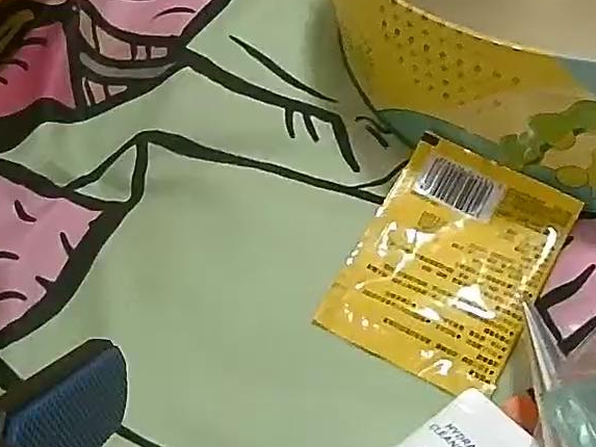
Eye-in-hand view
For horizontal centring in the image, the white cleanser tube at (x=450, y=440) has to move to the left.
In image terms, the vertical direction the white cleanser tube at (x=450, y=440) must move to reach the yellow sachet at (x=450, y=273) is up.
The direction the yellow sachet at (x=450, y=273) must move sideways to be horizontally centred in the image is left.
